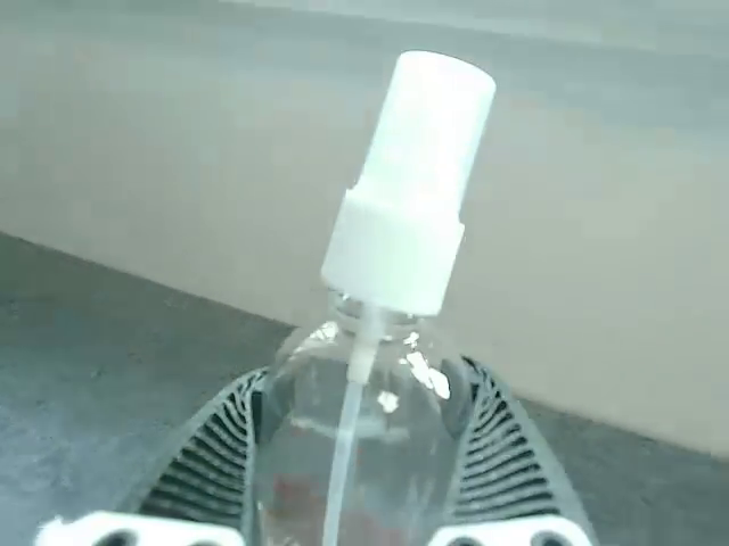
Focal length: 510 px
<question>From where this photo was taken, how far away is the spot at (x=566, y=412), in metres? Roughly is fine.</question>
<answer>It's 0.37 metres away.</answer>
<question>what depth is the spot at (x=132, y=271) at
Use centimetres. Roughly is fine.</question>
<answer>Close to 48 centimetres.</answer>
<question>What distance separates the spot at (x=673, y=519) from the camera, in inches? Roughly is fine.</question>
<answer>The depth is 12 inches.</answer>
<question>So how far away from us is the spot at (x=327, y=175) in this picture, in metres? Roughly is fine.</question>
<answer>Depth: 0.36 metres.</answer>
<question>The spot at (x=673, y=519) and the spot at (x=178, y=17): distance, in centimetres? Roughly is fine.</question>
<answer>They're about 45 centimetres apart.</answer>
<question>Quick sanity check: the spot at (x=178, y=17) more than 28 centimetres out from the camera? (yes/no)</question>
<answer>yes</answer>
